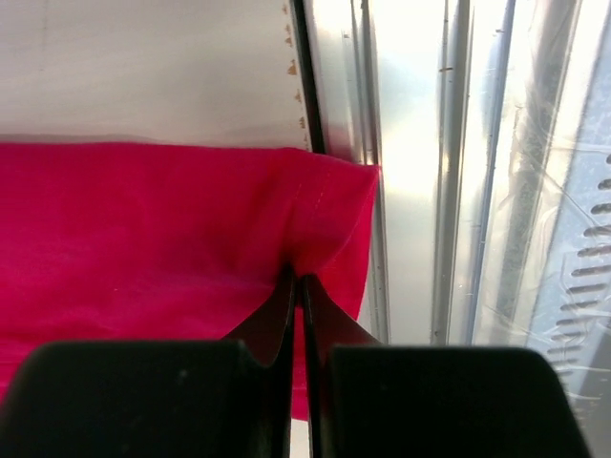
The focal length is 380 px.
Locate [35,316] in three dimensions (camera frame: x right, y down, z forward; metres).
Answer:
(-0.120, 0.038, 0.165)

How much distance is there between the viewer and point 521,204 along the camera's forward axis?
147 millimetres

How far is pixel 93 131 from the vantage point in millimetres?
132

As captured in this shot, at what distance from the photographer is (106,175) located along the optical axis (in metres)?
0.14

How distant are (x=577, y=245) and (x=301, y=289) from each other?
0.12 meters

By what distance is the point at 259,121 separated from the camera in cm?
13.0

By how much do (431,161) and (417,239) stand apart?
35mm

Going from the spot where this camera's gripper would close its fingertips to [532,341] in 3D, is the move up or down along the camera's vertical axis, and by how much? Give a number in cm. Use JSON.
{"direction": "down", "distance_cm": 3.9}

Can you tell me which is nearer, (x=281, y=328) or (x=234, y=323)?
(x=281, y=328)

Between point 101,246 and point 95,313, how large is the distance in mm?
36

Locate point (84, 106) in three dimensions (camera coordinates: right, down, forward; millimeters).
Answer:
(-76, -43, 127)

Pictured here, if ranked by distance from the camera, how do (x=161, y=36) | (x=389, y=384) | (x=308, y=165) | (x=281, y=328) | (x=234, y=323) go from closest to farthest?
(x=389, y=384) < (x=281, y=328) < (x=161, y=36) < (x=308, y=165) < (x=234, y=323)

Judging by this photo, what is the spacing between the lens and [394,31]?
0.376 ft

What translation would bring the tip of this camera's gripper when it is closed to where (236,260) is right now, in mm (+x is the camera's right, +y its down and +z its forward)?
(-25, -6, 3)

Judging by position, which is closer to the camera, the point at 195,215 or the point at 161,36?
the point at 161,36

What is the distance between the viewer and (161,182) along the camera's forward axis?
0.14 metres

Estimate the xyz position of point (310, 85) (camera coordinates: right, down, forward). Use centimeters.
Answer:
(0.1, -4.9, 12.5)

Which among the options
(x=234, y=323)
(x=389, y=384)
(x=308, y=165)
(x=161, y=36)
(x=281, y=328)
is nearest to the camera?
(x=389, y=384)

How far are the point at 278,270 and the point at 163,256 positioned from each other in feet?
0.15

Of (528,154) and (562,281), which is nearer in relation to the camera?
(528,154)

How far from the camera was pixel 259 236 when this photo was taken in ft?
0.48

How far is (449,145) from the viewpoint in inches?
5.31

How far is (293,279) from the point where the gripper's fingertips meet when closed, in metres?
0.02

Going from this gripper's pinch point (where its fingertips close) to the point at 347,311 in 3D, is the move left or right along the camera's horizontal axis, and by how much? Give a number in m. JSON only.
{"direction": "right", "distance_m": 0.022}

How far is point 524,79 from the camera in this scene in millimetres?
121

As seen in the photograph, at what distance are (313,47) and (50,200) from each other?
0.11 metres

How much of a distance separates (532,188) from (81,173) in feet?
0.56
